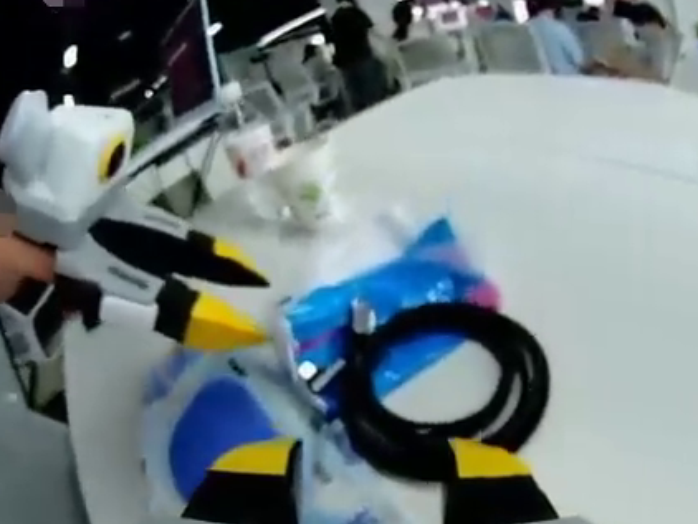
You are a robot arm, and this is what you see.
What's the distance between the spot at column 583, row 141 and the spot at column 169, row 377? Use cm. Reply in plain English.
The distance of the spot at column 583, row 141 from the spot at column 169, row 377 is about 52.2 centimetres.

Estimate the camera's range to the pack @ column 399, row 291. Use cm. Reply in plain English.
From where the picture was taken, the pack @ column 399, row 291 is about 21.6 centimetres away.

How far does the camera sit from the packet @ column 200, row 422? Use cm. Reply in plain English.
Along the camera's viewing axis, the packet @ column 200, row 422 is 19.4 centimetres out.

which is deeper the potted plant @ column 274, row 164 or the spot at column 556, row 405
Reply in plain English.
This image doesn't seem to have a potted plant in it.

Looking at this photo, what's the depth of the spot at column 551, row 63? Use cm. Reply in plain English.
From where the picture was taken, the spot at column 551, row 63 is about 146.5 centimetres away.

